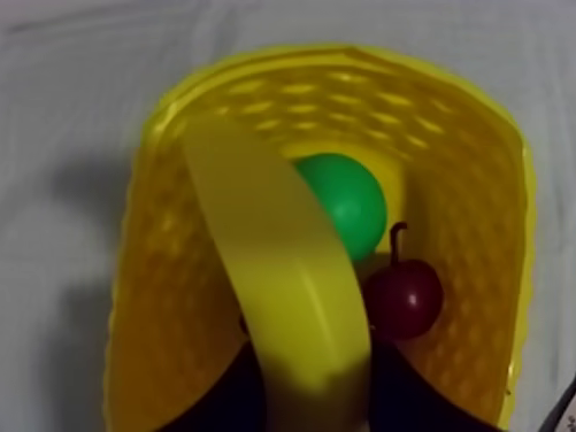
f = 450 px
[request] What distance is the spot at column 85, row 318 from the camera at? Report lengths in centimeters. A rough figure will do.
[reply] 31 centimeters
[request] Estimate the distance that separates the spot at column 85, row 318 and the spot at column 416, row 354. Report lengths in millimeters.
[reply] 241 millimeters
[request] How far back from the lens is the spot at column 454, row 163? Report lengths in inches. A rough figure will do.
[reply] 9 inches
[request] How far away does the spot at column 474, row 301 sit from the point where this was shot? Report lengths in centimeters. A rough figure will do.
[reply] 22 centimeters
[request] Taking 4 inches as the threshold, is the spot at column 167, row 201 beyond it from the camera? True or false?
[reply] true
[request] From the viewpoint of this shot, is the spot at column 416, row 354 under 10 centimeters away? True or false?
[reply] false
